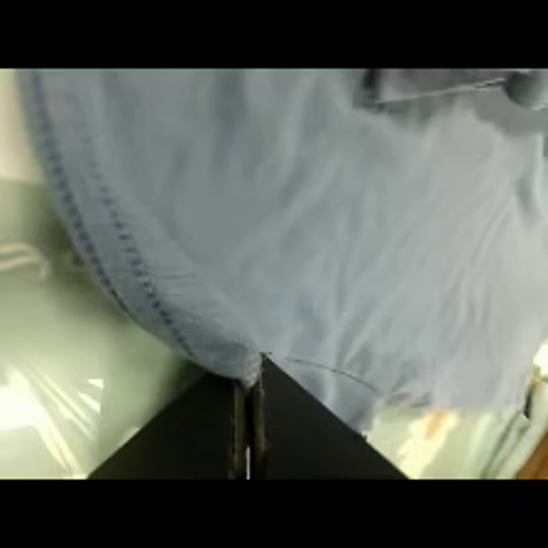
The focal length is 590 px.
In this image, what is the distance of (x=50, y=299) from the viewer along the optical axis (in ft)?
0.50

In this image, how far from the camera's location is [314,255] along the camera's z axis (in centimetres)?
23.8

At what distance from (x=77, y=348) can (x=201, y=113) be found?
75 mm

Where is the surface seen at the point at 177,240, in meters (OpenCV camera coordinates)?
(-0.024, -0.013, 0.179)

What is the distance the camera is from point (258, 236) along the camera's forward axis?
0.682ft

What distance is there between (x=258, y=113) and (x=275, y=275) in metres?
0.07

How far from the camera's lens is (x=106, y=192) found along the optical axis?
0.15 meters

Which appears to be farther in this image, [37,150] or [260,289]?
[260,289]

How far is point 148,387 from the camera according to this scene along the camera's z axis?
7.68 inches

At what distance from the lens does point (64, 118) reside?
134 mm

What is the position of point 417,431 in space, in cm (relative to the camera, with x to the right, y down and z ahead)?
(12.3, 11.3, 44.6)

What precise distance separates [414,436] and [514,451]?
40.8cm

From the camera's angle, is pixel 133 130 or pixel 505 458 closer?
pixel 133 130

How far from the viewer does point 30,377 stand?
0.16m

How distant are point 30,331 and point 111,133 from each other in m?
0.06

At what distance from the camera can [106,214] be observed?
0.15m

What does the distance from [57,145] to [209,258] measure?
70 mm

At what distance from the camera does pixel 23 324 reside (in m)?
0.15

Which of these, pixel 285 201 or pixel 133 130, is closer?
pixel 133 130

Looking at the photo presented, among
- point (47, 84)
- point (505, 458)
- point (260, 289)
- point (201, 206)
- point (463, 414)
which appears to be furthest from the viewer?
point (505, 458)

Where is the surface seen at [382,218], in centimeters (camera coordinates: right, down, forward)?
(5.8, -3.0, 26.9)

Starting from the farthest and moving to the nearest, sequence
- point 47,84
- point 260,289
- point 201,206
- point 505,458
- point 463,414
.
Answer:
point 505,458
point 463,414
point 260,289
point 201,206
point 47,84

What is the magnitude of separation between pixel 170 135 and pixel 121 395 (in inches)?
3.26
